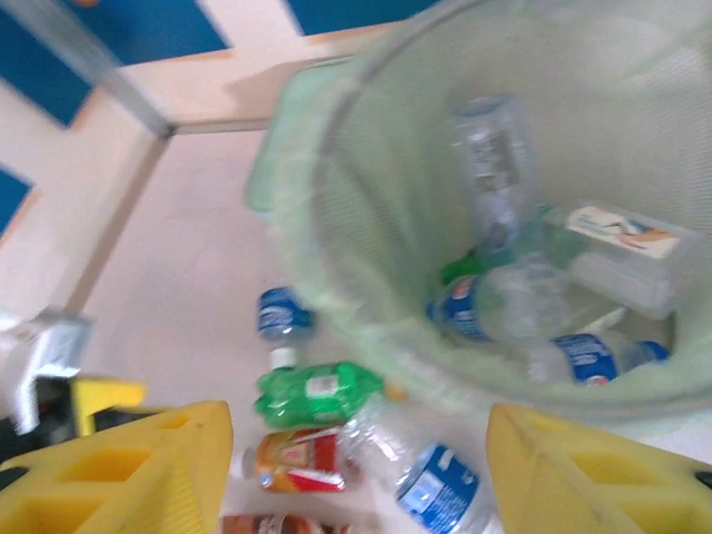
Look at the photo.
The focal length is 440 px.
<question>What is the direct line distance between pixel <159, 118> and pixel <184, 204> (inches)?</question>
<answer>About 9.5 inches.</answer>
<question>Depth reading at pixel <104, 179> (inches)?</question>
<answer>About 31.0 inches.</answer>
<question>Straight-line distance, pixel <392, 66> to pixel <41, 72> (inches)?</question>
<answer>About 26.3 inches.</answer>
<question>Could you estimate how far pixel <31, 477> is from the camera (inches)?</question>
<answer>About 2.4 inches.</answer>
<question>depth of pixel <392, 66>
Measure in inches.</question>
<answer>About 11.2 inches.</answer>
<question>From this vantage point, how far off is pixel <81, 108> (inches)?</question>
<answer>About 29.0 inches.</answer>
